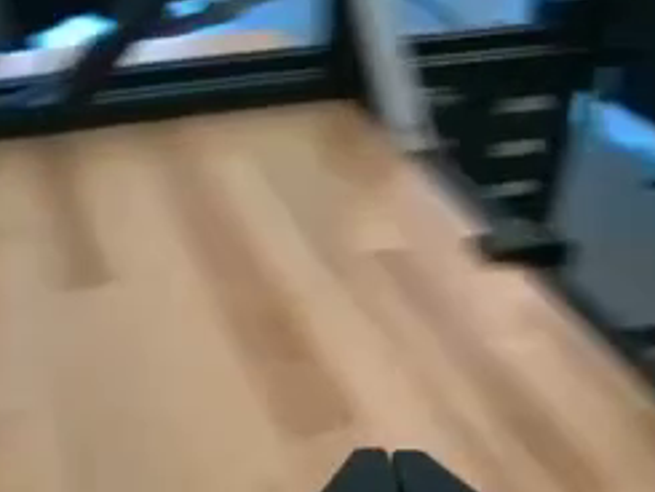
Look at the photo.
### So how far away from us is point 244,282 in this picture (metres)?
~0.50 m

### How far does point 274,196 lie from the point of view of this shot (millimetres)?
~588 mm

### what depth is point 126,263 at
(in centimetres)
~51 cm

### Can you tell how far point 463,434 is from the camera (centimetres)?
~39 cm

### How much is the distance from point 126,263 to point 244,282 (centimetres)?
~7 cm

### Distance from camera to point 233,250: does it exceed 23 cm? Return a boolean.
True

